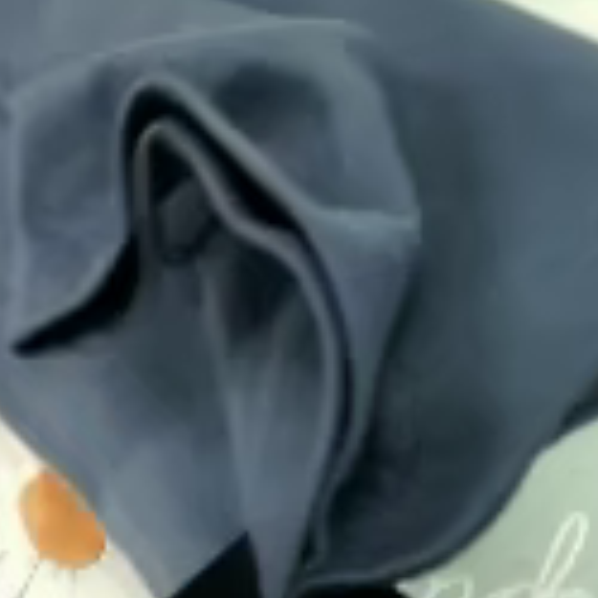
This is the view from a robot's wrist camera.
Tell me how far into the scene the spot at (456, 590) sits, measured from the camera. -> 13.8 inches
How far would I have to move to get from the spot at (55, 566) to the spot at (64, 523) in a straight line? -> 0.8 inches
So how far away from us is the spot at (571, 576) in this picture? -> 13.1 inches
What is the direct line distance between the spot at (2, 538) and the spot at (495, 542)? -> 7.8 inches
What's the camera depth reading for the spot at (495, 542)? -> 13.5 inches
